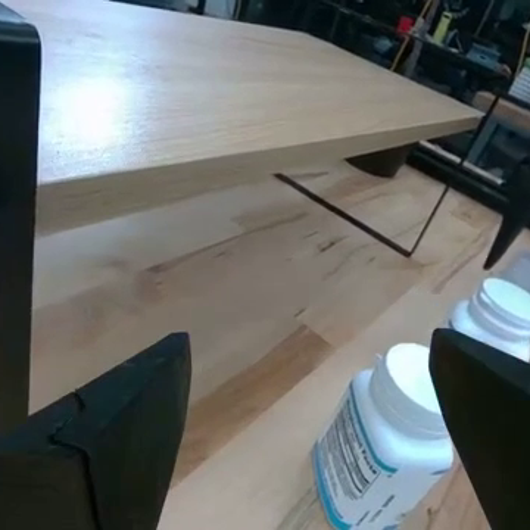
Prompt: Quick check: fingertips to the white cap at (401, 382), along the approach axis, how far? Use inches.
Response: 2.6 inches or so.

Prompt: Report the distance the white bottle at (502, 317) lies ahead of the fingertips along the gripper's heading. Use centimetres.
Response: 14.7 centimetres ahead.

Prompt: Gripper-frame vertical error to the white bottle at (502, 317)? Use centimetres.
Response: It's 6.1 centimetres down in the gripper's frame.

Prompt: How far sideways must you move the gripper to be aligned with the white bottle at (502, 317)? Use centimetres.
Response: Roughly 12.3 centimetres to the right.

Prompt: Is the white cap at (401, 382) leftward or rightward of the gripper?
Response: Right, I think.

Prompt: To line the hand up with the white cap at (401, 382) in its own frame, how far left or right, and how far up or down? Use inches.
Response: It's 1.7 inches to the right and 2.0 inches down in the gripper's frame.

